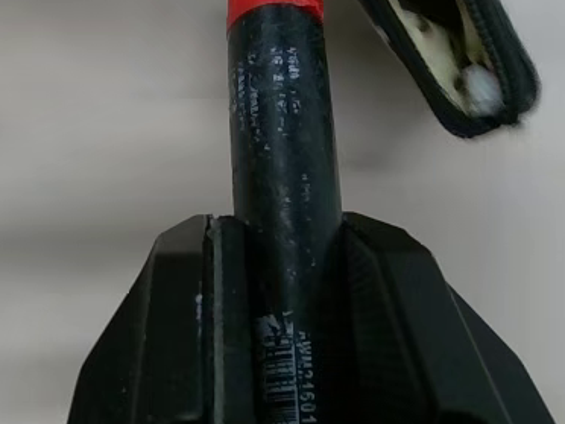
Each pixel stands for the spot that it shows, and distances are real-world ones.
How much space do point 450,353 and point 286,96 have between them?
47 millimetres

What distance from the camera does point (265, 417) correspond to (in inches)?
2.95

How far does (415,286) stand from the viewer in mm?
72

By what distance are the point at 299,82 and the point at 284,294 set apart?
3.5 centimetres

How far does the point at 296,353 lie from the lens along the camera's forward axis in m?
0.077

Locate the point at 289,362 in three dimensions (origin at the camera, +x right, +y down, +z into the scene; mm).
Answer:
(1, 19, 77)

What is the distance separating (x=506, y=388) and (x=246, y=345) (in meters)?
0.027

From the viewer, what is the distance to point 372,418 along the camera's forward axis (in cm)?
7.2

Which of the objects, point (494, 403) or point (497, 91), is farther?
point (497, 91)

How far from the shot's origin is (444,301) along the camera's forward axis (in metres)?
0.070

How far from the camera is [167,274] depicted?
7.3cm

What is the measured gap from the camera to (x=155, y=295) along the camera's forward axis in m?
0.069

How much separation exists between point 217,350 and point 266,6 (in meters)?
0.061

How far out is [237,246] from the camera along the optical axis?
8.2cm

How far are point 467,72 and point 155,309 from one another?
0.111m

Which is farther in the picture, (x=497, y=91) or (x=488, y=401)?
(x=497, y=91)

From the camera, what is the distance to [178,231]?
3.27 inches

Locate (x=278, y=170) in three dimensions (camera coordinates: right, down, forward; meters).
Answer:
(-0.001, -0.006, 0.089)

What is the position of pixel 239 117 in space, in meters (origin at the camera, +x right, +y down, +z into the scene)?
(-0.007, -0.015, 0.097)
